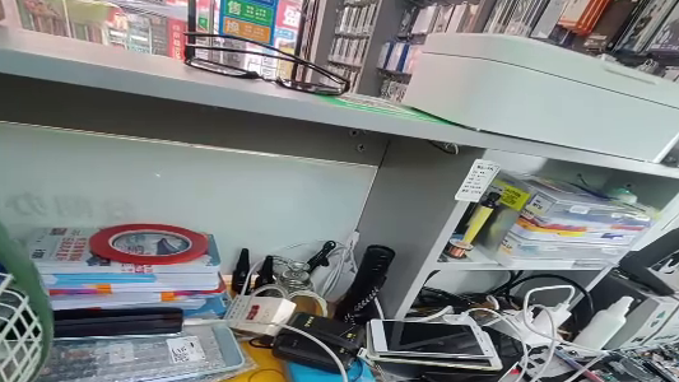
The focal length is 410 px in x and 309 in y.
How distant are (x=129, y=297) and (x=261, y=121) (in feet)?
0.961

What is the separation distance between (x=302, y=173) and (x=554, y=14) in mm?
1958

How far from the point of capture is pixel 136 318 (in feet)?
1.439

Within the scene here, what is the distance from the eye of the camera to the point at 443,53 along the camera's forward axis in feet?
1.402

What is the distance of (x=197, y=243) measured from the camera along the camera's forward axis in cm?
47.6

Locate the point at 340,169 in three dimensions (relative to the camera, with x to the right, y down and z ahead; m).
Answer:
(0.003, -0.031, 0.565)

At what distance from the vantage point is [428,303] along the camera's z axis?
0.612 meters

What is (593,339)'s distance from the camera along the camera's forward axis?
55.0 cm

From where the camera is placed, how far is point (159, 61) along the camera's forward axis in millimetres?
390

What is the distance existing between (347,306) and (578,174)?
39.0cm

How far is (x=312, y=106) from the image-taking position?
1.080ft

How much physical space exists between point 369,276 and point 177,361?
24.7 cm

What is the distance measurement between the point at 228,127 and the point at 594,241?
472mm

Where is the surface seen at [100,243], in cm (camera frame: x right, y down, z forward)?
(-25.1, 7.4, 43.3)

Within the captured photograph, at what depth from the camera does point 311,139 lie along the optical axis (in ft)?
1.730

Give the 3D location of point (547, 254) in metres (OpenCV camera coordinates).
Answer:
(0.255, 0.101, 0.486)

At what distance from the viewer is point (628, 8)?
1688 millimetres
